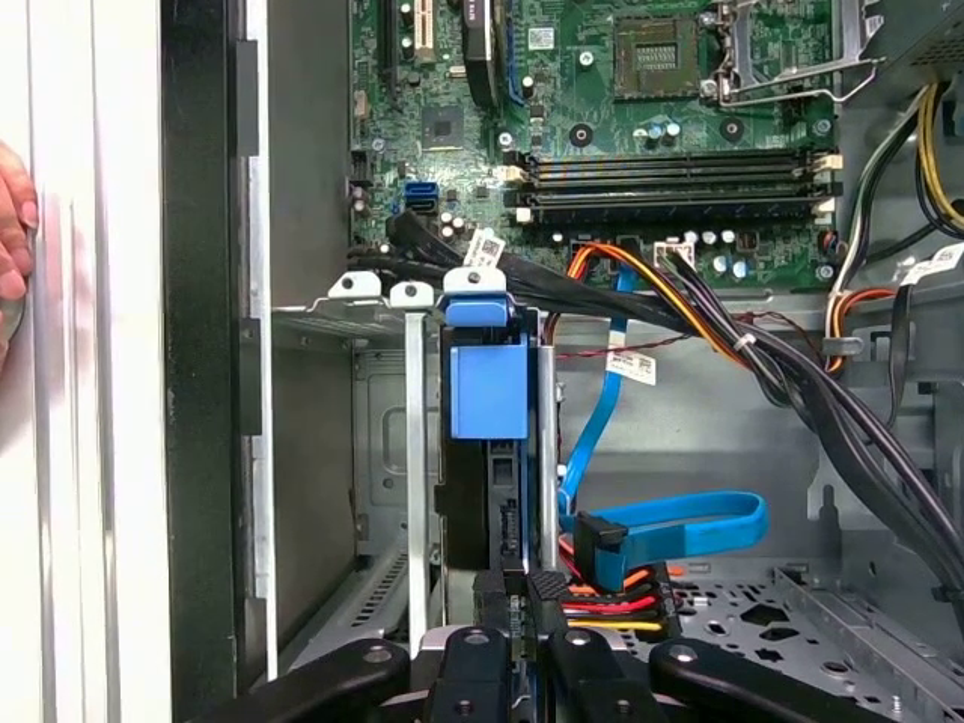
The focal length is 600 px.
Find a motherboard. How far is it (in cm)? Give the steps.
Position in the image: (553, 124)
Edges: (353, 145), (833, 145)
Span in pixels = 833 - 353 = 480 px
Real span ≈ 24.3 cm
Depth = focal length × real span / span in pixels = 600 × 24.3 / 480 = 30.4 cm
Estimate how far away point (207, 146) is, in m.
0.158
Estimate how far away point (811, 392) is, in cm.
22.7
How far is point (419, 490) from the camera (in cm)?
17.3
